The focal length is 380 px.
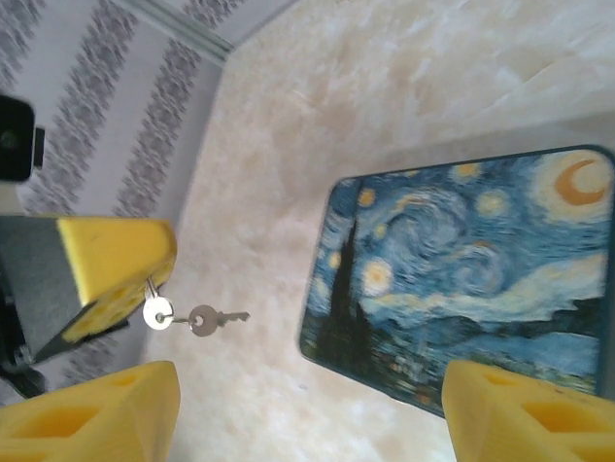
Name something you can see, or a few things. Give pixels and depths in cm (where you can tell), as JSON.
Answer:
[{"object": "small silver key", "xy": [214, 317], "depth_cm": 17.9}, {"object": "Starry Night tin", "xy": [464, 280], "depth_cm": 18.4}, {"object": "ring", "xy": [158, 312]}]

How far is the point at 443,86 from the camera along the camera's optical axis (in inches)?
12.88

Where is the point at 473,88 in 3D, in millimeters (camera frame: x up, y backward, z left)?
(113, -303, -132)

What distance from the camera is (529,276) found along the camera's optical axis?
16.2cm

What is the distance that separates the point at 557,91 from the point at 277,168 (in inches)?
12.81

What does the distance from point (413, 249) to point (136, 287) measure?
5.60 inches

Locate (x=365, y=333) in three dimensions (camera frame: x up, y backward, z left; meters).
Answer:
(-0.059, -0.222, -0.034)

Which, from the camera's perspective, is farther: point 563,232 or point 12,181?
point 12,181

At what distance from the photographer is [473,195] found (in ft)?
0.634

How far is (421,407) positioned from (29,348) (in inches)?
6.82

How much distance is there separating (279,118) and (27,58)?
44.9cm

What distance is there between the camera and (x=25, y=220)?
0.147 meters

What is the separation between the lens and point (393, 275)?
218 mm

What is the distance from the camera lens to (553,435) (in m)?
0.060

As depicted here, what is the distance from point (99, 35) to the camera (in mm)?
694

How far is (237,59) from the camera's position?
0.740 metres

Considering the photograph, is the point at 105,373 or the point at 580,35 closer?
the point at 580,35

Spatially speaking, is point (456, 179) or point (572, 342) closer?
point (572, 342)
